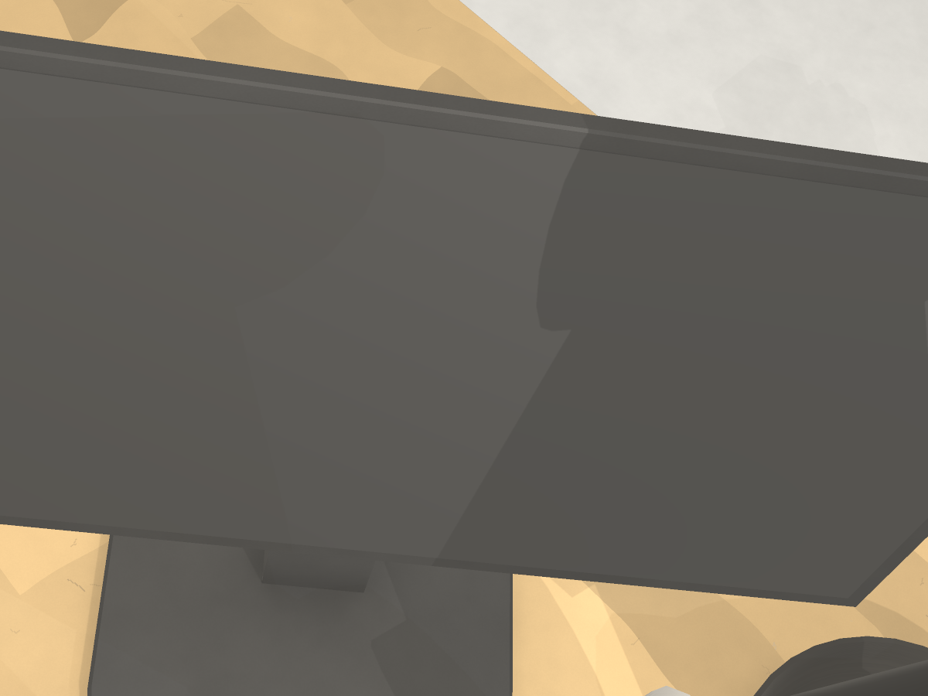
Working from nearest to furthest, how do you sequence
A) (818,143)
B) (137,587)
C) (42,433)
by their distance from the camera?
(42,433), (137,587), (818,143)

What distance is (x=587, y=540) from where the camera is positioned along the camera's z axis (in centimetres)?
79.3

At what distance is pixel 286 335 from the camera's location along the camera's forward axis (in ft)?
2.096

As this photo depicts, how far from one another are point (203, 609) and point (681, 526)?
25.8 cm

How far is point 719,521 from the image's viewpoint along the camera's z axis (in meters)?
0.773

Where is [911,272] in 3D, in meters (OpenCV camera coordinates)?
(0.164, -0.028, 0.595)

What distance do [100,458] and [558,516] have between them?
0.703 feet

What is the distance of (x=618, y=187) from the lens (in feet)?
1.823

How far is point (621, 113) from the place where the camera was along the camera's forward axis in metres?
2.159

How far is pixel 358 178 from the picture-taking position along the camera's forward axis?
1.816ft

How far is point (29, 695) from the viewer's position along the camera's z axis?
82.2 centimetres

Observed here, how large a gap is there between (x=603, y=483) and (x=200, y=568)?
0.802 feet

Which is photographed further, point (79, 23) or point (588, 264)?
point (79, 23)

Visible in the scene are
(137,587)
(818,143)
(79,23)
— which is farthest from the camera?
(818,143)

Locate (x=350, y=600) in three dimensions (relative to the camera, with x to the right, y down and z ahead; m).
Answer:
(-0.061, 0.135, 0.872)

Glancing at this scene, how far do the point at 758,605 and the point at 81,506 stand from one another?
39.1 cm

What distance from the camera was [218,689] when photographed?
0.832 m

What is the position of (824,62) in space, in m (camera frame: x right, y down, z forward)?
(0.507, -0.401, 2.283)

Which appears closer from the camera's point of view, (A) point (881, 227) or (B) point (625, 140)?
(B) point (625, 140)

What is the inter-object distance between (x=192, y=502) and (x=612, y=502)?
0.197 metres

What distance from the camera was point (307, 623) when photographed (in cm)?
86.0

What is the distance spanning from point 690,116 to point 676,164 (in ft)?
5.482
